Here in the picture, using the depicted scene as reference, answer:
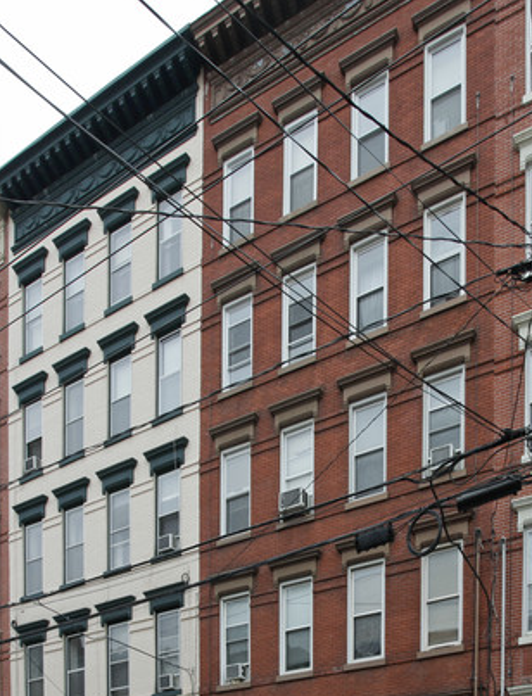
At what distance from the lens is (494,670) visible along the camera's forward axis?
20770mm

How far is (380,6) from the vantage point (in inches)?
998

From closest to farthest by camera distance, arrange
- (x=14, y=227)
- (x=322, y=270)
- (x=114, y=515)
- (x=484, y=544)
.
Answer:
(x=484, y=544) → (x=322, y=270) → (x=114, y=515) → (x=14, y=227)

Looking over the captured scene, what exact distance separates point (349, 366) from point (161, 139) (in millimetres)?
9189

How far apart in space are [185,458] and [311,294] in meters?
5.38

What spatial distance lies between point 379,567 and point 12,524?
47.8 ft

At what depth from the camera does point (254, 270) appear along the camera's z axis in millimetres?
26760

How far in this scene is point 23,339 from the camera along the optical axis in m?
35.7

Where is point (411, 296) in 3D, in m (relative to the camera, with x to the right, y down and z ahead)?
(2.75, -0.98, 23.69)

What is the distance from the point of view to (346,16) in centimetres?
2604

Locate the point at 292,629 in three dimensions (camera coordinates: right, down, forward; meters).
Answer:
(0.53, 5.62, 25.07)

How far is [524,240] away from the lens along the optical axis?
21817 millimetres

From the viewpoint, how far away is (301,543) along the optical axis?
25.1 m

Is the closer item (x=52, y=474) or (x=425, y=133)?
(x=425, y=133)

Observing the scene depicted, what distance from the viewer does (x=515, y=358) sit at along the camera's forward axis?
21.6 meters

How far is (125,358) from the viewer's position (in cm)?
3137

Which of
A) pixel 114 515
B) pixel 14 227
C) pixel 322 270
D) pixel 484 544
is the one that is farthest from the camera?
pixel 14 227

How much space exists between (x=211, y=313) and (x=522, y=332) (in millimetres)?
8992

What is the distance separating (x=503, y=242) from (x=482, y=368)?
2.26 meters

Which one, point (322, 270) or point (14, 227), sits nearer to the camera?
point (322, 270)

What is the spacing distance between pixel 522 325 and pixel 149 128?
1313 cm

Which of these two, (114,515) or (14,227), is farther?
(14,227)

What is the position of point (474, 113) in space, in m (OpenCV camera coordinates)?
(3.86, -4.36, 23.34)
